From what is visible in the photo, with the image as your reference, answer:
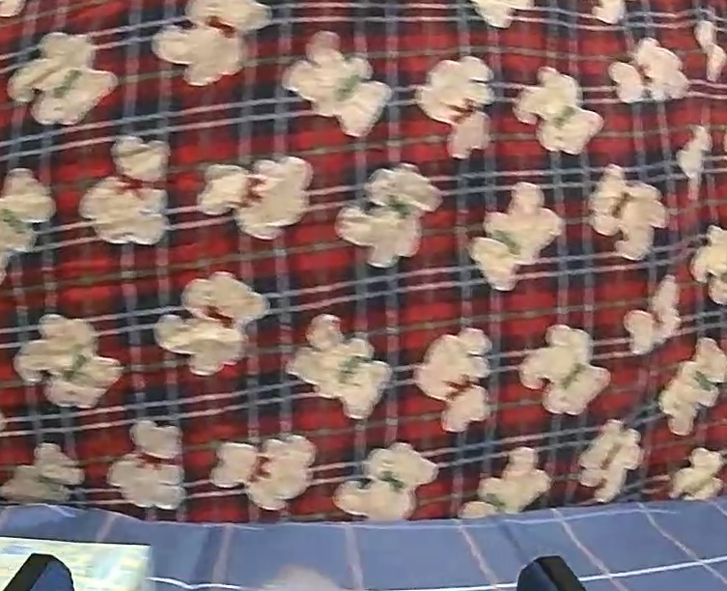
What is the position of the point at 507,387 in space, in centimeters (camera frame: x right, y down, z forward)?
(11.6, 7.1, 46.3)

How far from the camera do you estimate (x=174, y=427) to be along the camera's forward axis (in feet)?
1.360

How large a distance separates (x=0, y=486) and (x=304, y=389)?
26.1cm

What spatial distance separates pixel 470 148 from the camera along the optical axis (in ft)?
1.446

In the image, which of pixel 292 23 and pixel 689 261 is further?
pixel 689 261

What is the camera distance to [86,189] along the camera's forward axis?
379mm

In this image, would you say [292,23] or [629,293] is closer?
[292,23]

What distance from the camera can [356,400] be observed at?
0.443 metres

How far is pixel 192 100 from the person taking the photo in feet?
1.277

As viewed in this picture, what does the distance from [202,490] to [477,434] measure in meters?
0.223

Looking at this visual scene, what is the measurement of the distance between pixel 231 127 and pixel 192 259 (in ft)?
0.319

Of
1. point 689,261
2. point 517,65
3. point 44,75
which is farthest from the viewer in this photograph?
point 689,261

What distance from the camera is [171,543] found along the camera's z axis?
37.4 cm

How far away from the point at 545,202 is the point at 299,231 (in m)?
0.198

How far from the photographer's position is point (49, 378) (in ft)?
1.271

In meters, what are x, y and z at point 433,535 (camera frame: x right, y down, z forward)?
(0.056, 0.178, 0.419)

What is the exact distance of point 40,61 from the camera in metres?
0.362

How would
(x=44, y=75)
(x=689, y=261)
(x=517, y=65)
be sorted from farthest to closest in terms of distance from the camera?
(x=689, y=261) → (x=517, y=65) → (x=44, y=75)

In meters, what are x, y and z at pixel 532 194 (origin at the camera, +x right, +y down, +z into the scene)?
(0.135, -0.083, 0.457)

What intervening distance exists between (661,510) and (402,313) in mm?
301

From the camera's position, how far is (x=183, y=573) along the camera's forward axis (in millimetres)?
337

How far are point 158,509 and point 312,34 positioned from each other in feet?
1.252

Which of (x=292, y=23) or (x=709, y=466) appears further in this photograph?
(x=709, y=466)
